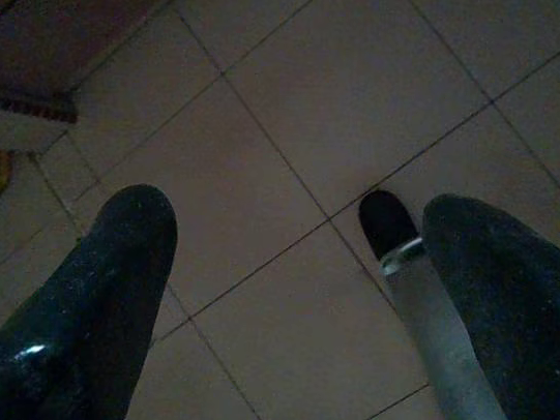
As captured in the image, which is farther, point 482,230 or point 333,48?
point 333,48

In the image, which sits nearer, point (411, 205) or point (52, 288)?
point (52, 288)

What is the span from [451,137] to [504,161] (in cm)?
8.4

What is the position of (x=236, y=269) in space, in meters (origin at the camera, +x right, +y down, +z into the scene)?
(-0.073, 0.100, 0.719)

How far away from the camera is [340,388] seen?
2.272 ft

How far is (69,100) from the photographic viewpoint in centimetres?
74.8

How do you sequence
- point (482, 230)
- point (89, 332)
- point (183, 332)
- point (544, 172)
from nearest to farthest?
point (89, 332) → point (482, 230) → point (544, 172) → point (183, 332)

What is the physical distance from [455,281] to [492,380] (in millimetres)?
20

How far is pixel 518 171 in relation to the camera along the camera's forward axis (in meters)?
0.618

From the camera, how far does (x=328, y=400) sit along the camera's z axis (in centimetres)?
69.7

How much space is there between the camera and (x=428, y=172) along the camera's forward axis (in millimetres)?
646

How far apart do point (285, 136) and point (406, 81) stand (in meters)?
0.205

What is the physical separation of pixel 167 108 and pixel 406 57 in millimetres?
400

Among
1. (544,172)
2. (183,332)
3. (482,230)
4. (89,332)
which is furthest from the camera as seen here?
(183,332)

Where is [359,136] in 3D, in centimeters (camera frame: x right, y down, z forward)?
(12.5, -11.6, 65.8)

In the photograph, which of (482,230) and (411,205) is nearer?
(482,230)

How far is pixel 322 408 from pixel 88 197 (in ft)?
1.795

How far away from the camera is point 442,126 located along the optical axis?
63.5 cm

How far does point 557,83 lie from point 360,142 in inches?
11.45

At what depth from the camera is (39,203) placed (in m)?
0.783

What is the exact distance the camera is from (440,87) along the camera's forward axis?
62.7 cm

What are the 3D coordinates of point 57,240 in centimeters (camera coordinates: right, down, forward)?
(-41.1, 5.6, 78.3)

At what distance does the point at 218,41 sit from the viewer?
27.30 inches
